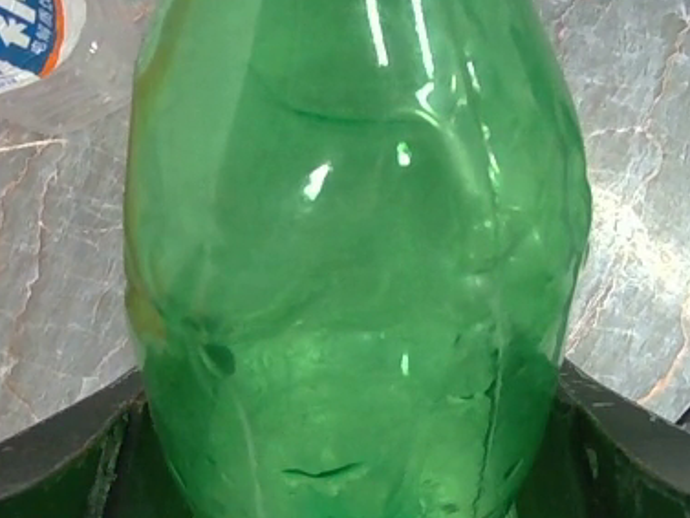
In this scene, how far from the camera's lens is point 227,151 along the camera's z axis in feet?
0.23

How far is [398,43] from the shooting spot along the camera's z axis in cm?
6.5

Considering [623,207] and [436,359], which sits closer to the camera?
[436,359]

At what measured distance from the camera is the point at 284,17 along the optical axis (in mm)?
66

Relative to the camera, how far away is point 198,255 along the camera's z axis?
71 millimetres

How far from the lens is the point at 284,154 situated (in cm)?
6.7

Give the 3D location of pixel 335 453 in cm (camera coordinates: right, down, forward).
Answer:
(-0.1, 2.1, 7.6)

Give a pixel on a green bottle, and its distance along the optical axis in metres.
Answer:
(357, 269), 0.068 metres

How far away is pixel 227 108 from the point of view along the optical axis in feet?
0.22

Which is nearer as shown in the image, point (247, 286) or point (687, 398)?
point (247, 286)

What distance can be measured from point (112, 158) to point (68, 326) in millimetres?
79

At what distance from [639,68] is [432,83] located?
0.28 metres

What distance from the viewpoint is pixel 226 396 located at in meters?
0.07

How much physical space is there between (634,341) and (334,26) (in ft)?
0.94

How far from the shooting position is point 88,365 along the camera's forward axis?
13.00 inches

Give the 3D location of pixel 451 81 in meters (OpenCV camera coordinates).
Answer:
(0.010, -0.017, 0.067)
